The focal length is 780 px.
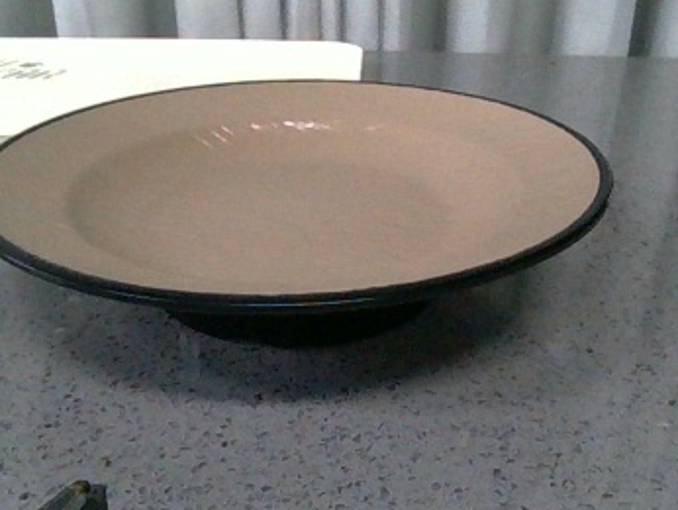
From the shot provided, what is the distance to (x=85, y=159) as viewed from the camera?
1.038 ft

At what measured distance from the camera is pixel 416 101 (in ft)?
1.195

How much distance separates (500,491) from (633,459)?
0.134ft

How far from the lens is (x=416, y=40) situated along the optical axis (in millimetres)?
719

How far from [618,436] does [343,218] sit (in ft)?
0.464

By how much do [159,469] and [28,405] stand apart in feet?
0.178

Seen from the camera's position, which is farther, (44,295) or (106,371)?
(44,295)

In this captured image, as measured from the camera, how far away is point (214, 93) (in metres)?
0.370

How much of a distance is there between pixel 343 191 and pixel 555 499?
0.177m

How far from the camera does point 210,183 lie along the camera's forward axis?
34.4 centimetres

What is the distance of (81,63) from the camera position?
2.105ft

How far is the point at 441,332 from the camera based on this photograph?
27.0cm

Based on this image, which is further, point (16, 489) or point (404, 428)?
point (404, 428)

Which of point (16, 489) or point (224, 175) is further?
point (224, 175)

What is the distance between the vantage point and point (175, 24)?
741 millimetres

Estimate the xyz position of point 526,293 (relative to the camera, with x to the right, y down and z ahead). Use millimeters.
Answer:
(71, 15, 296)

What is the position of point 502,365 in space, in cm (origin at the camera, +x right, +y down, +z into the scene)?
(5.3, 3.6, 25.1)

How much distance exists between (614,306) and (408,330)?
0.080 meters

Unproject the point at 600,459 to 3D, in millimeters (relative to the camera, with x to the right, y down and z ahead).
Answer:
(71, 56, 208)

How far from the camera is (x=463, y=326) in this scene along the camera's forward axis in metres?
0.273

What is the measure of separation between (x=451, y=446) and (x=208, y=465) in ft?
0.220

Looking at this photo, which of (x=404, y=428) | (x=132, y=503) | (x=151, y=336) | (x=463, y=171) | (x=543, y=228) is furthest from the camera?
(x=463, y=171)

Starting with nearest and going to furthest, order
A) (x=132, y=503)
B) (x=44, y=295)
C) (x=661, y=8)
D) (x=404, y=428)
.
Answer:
1. (x=132, y=503)
2. (x=404, y=428)
3. (x=44, y=295)
4. (x=661, y=8)
